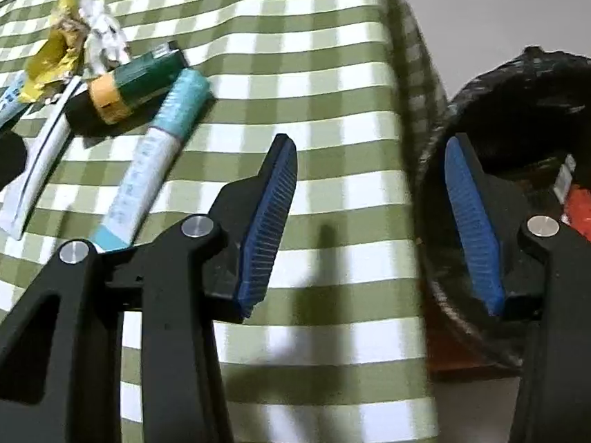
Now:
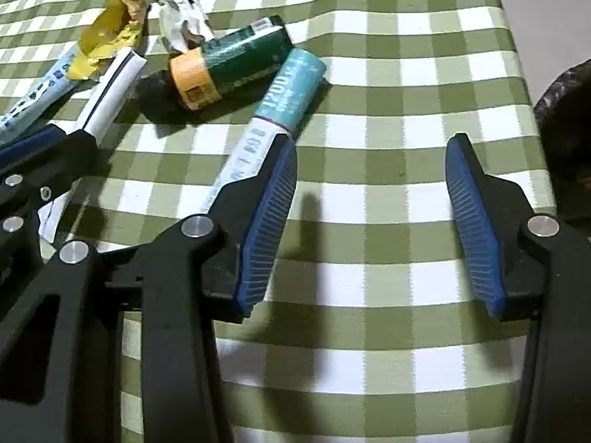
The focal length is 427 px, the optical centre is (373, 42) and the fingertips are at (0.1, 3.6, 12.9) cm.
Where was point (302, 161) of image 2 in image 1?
[186, 163]
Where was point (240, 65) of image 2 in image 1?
[142, 84]
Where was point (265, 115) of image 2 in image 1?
[158, 124]
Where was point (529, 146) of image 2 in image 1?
[386, 149]
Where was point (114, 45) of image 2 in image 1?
[56, 71]
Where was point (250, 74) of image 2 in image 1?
[152, 92]
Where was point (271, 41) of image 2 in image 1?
[167, 63]
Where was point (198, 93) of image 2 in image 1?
[111, 109]
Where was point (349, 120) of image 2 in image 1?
[229, 128]
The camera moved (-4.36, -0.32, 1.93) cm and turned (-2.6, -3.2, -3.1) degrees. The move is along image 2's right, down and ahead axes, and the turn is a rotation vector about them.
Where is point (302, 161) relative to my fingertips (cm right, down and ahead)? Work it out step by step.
Match in image 1: (186, 163)
Lens distortion: too large to triangulate
Estimated depth ≈ 14.3 cm
Right of the camera ≈ -2.5 cm
Down from the camera ≈ 4.1 cm
Offset = (right, down, depth) - fingertips = (-2.5, 4.1, 14.3) - (0.1, 3.6, 12.9) = (-2.6, 0.5, 1.4) cm
Would the fingertips close on that exact spot? maybe
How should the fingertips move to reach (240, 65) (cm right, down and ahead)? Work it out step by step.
Match in image 1: (142, 84)
Lens distortion: too large to triangulate
Estimated depth ≈ 15.9 cm
Right of the camera ≈ -5.1 cm
Down from the camera ≈ 0.9 cm
Offset = (right, down, depth) - fingertips = (-5.1, 0.9, 15.9) - (0.1, 3.6, 12.9) = (-5.2, -2.7, 3.0) cm
Would the fingertips close on that exact spot? no
